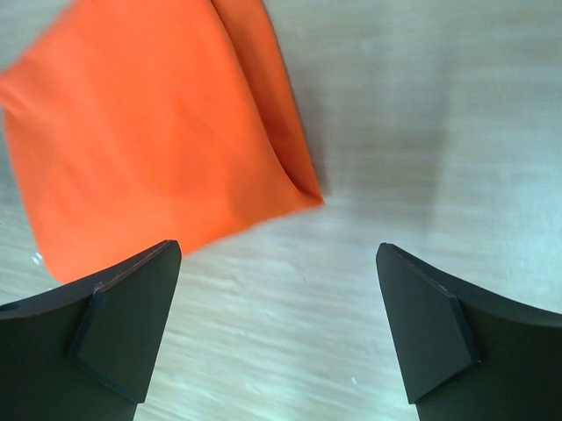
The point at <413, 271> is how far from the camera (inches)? 4.3 inches
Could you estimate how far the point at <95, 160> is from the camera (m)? 0.264 meters
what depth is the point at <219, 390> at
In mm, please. 293 millimeters
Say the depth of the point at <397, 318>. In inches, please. 4.9 inches
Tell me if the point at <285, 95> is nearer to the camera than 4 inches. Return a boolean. false
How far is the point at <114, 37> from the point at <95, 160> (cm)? 9.1 centimeters
